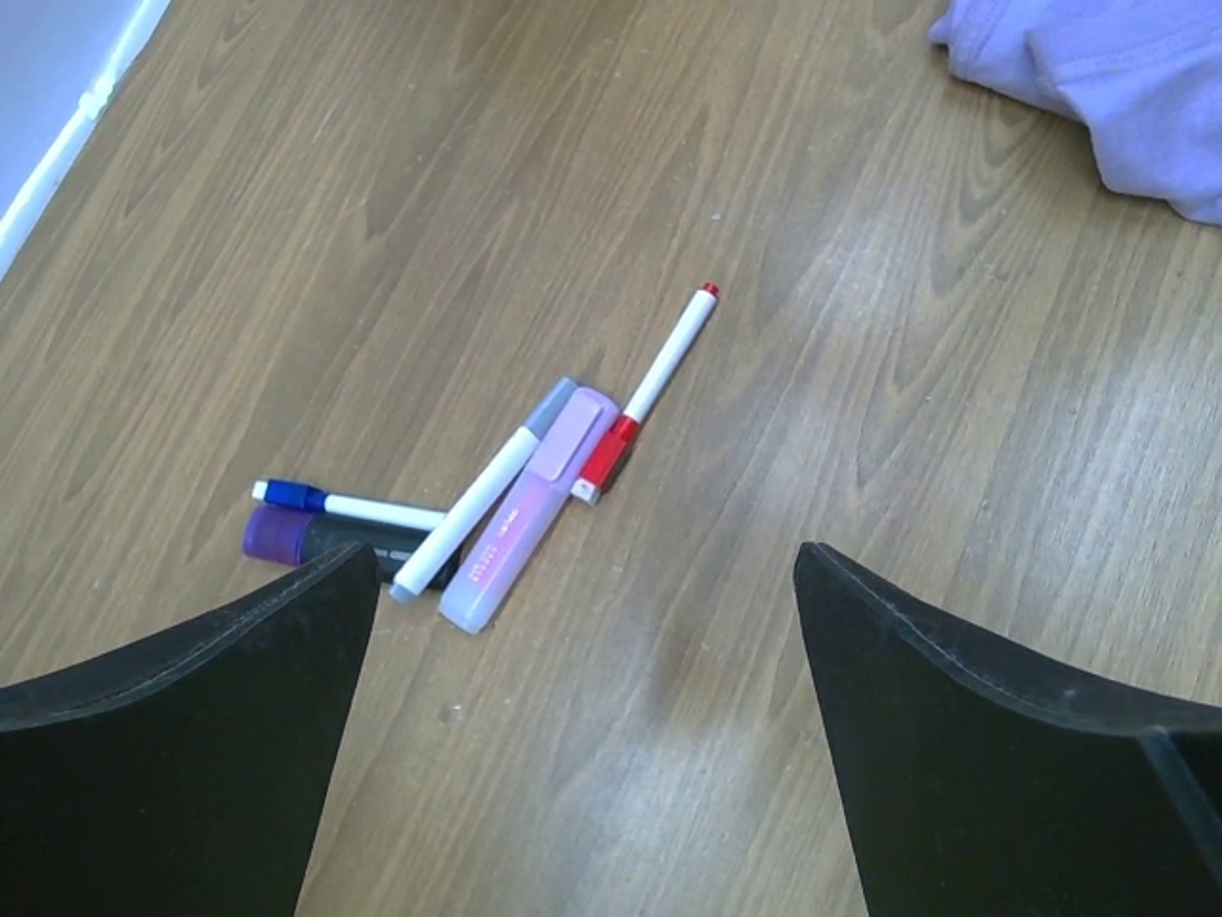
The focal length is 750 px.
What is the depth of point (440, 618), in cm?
33.7
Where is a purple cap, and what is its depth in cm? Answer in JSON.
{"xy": [273, 530], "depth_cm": 35.0}
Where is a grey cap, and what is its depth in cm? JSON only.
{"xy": [548, 409], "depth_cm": 33.6}
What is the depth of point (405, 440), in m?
0.36
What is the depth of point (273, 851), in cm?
10.6
